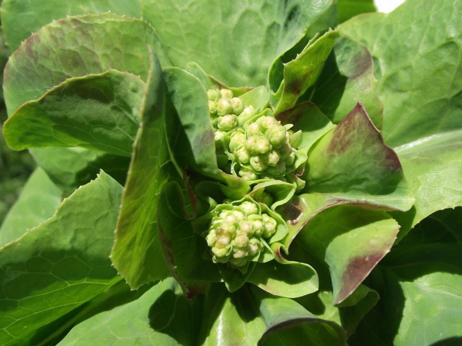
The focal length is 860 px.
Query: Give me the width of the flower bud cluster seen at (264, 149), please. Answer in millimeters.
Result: About 18 millimetres
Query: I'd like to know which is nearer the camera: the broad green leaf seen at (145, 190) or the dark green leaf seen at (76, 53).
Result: The broad green leaf
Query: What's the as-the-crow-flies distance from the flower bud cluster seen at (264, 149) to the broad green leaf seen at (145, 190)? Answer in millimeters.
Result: About 35 millimetres
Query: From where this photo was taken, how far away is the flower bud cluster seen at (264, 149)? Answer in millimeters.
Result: About 221 millimetres
